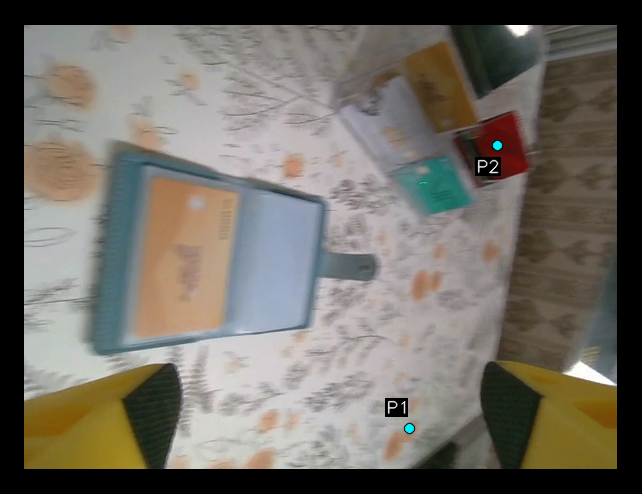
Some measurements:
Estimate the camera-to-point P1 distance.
About 46.9 cm
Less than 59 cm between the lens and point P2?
Yes
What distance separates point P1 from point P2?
About 36.1 cm
